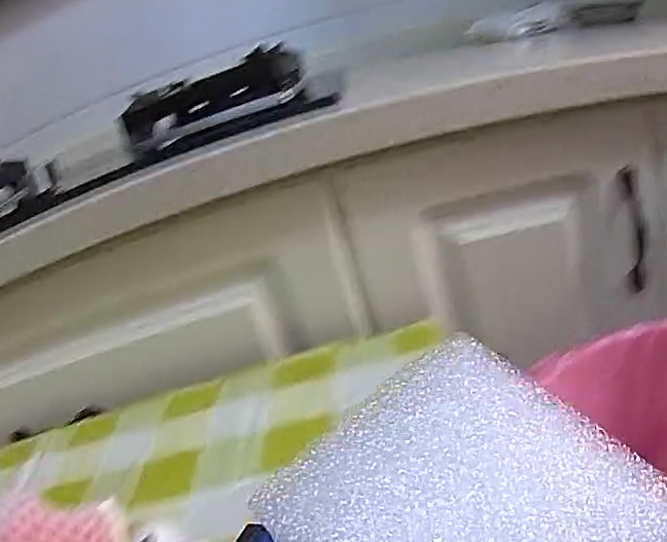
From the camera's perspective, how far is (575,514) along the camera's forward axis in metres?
0.097

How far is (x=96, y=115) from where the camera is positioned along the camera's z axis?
109.9 cm

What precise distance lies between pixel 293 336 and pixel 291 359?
0.033 metres

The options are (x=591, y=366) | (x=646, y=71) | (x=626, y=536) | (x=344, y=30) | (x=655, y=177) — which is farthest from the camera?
(x=344, y=30)

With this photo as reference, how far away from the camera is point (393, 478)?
113 millimetres

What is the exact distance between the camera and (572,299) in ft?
1.934

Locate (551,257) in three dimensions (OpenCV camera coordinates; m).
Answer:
(0.203, -0.015, 0.574)

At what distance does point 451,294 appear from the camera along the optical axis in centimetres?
59.1

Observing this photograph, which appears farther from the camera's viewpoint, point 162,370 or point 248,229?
point 162,370

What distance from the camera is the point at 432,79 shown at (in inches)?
22.34

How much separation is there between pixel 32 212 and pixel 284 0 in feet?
1.998

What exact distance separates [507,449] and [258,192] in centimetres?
46.5

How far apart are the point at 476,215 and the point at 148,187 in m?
0.290

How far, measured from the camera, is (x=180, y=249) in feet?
1.885

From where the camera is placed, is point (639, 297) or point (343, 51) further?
point (343, 51)

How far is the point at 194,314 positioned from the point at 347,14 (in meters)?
0.653

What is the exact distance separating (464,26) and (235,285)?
684 mm

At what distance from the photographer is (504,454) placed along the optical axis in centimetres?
11.0

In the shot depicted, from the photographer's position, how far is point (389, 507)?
109 mm

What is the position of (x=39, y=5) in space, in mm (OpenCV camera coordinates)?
(-567, -503, 1024)

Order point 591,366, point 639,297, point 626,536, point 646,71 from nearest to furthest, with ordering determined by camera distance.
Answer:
point 626,536 → point 591,366 → point 646,71 → point 639,297

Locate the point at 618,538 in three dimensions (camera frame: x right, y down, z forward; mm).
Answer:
(47, 44, 91)

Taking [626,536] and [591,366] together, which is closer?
[626,536]
